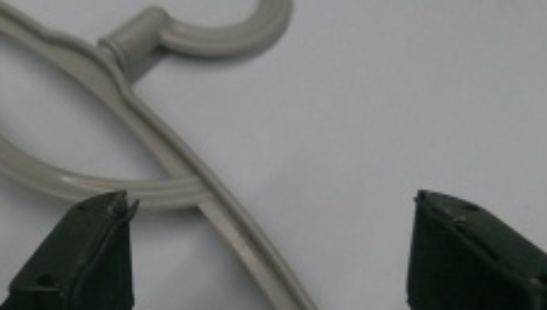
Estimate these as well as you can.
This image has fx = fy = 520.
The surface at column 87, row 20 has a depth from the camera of 194 millimeters.
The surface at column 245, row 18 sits 202 millimeters from the camera.
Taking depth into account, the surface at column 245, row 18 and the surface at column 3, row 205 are 110 millimeters apart.
